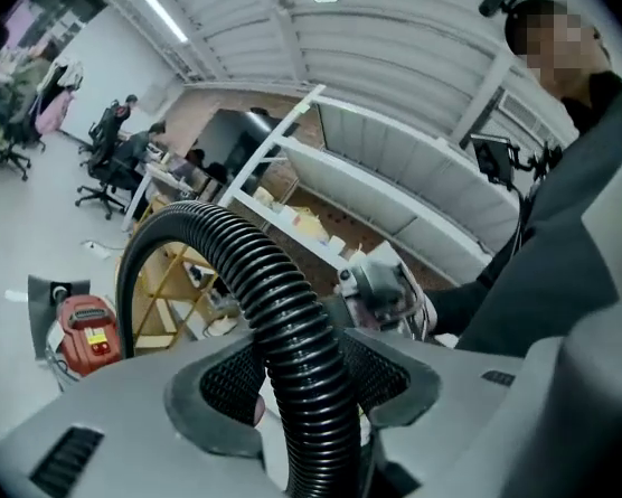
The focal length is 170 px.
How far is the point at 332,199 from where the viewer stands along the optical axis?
1477 mm

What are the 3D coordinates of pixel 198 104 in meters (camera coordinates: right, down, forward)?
(-2.300, -3.004, 2.432)

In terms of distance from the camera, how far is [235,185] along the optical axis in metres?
0.98

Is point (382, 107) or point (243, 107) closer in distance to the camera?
point (382, 107)

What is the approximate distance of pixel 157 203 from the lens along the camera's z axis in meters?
0.83

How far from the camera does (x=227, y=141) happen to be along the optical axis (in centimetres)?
138.9

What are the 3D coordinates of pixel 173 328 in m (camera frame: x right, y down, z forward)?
(-0.858, 0.505, 0.824)

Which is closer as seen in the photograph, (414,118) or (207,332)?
(207,332)

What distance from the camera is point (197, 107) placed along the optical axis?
2408 mm

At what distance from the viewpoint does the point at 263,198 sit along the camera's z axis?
1.05 m

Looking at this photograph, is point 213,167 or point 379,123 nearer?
point 379,123

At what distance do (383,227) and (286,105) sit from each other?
2127 millimetres

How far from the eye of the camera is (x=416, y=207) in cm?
76.1

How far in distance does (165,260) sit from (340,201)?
136.5 cm

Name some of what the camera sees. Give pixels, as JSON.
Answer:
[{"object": "hose", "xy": [282, 299]}]

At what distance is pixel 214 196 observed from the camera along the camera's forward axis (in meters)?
1.50

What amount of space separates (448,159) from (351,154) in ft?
2.79

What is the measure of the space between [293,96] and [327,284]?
2587 millimetres
